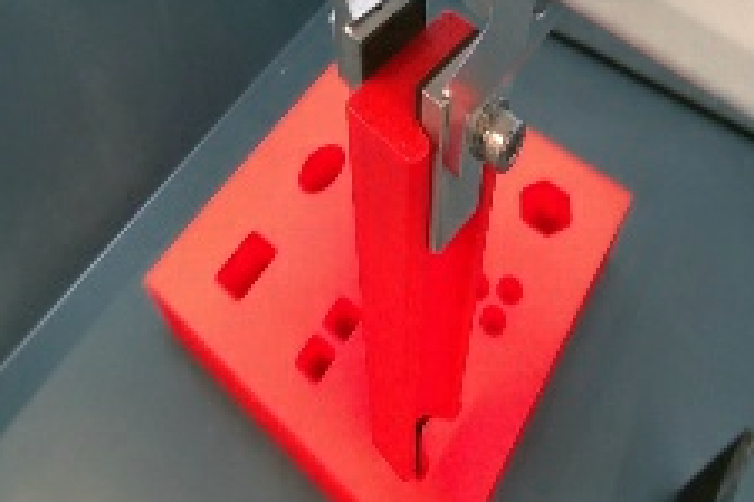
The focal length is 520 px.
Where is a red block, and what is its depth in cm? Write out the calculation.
Position in the image: (259, 286)
Opposite edges: (273, 133), (531, 400)
Size in pixels = √((531 - 273)² + (400 - 133)²) = 371 px
Actual size ≈ 22.4 cm
Depth = focal length × actual size / size in pixels = 520 × 22.4 / 371 = 31.4 cm
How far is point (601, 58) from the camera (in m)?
0.47
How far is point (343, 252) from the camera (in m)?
0.33
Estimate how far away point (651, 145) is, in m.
0.43
